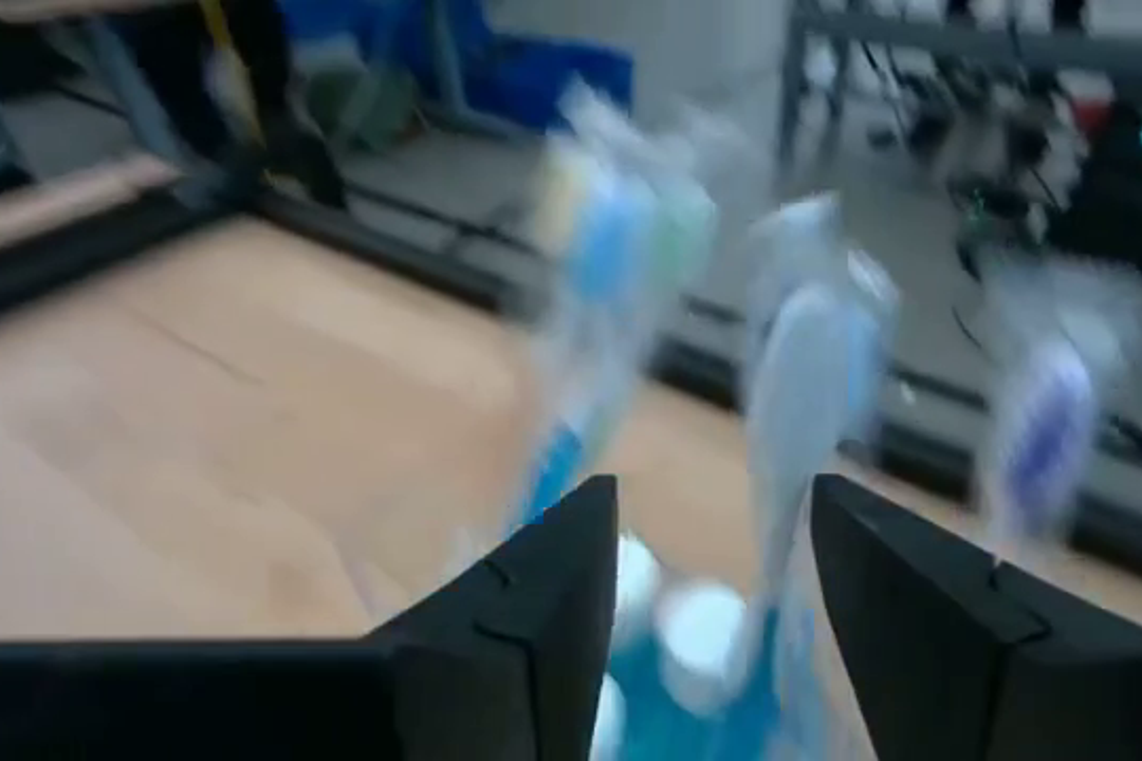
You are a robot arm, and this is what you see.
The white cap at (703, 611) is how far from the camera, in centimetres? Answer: Roughly 16.1 centimetres.
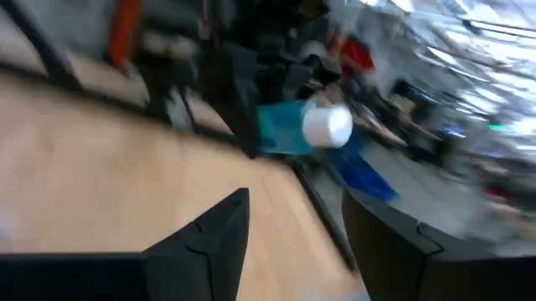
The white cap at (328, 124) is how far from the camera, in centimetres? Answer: Roughly 16.2 centimetres.
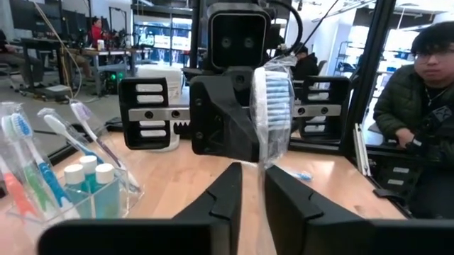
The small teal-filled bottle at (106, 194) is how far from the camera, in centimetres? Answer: Roughly 31.6 centimetres.
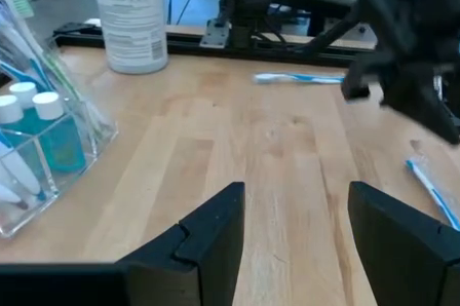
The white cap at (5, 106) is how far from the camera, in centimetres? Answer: Roughly 30.9 centimetres.
